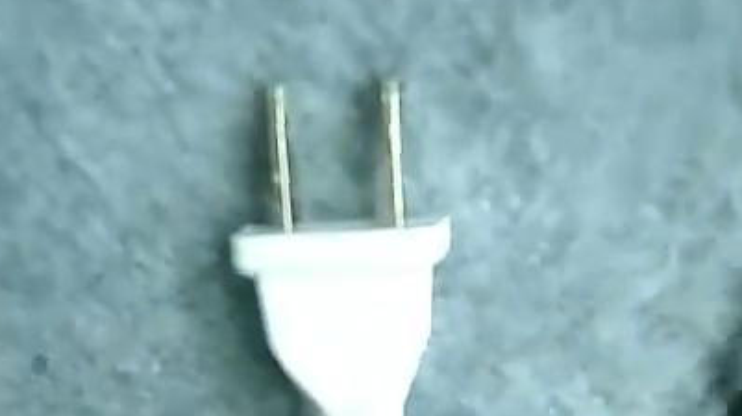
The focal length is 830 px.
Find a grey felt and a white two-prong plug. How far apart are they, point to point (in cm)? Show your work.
Grey felt: pixel (641, 50), depth ≈ 8.9 cm
White two-prong plug: pixel (345, 291), depth ≈ 9.5 cm
Gap in the image plane ≈ 4.1 cm
Depth gap = 9.5 - 8.9 = 0.6 cm
Distance = √(gap in the image plane² + depth gap²) = √(4.1² + 0.6²) = 4.1 cm
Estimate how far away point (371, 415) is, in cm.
10.2
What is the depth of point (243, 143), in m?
0.097
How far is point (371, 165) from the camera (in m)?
0.097
